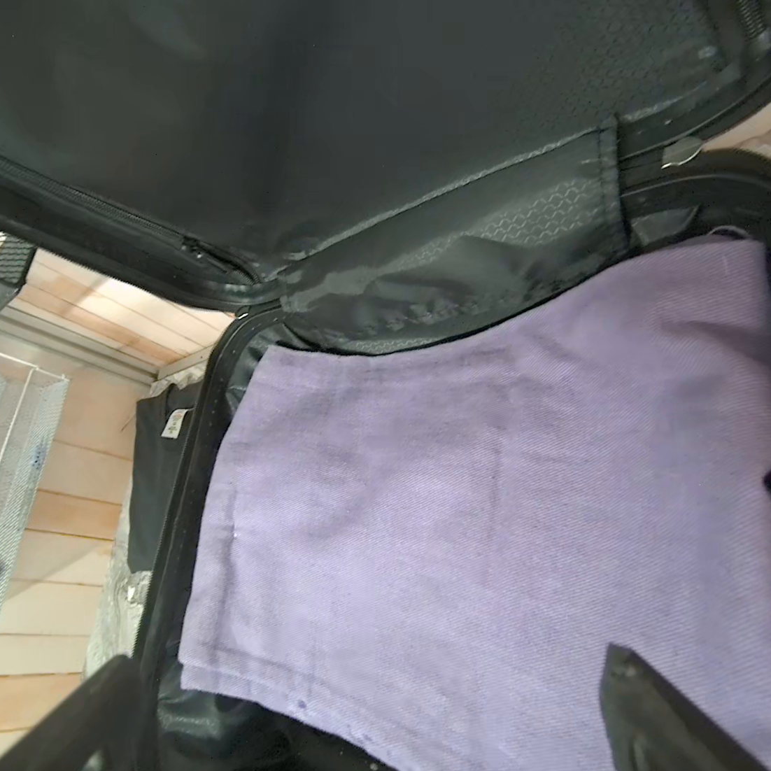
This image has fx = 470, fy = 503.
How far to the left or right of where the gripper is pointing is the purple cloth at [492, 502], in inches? right 2.7
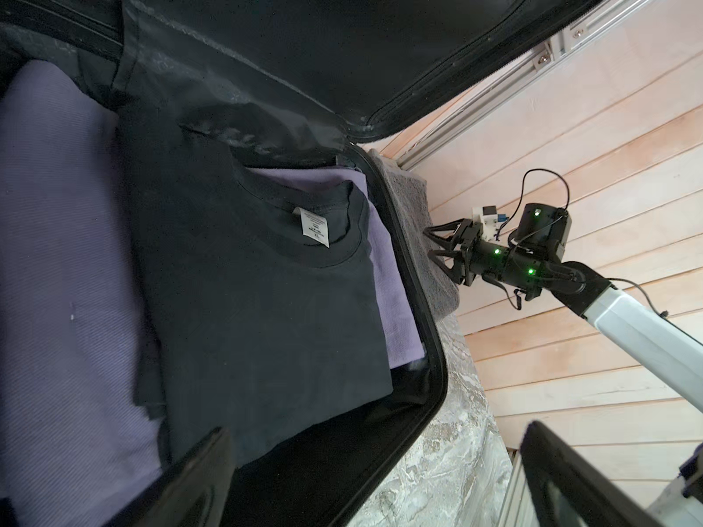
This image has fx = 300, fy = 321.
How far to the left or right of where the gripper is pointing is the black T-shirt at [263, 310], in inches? left 3.3
